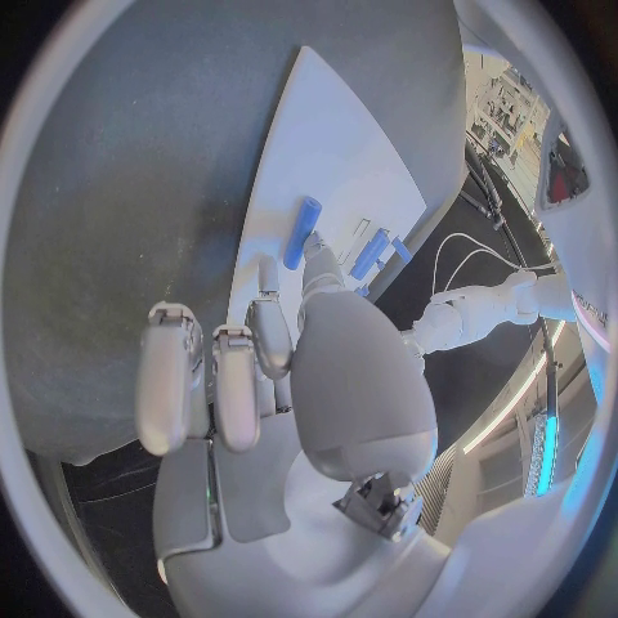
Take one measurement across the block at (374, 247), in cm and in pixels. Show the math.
Actual size ≈ 6.6 cm
Endpoints: (354, 277), (387, 231)
Size in pixels = √((387 - 354)² + (277 - 231)²) = 57 px
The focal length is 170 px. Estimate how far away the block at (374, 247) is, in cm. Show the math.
Depth = focal length × actual size / size in pixels = 170 × 6.6 / 57 = 19.7 cm
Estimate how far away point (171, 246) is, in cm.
8.3
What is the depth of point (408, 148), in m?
0.144
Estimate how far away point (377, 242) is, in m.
0.196
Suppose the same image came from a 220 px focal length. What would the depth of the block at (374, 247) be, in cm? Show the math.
Depth = focal length × actual size / size in pixels = 220 × 6.6 / 57 = 25.5 cm
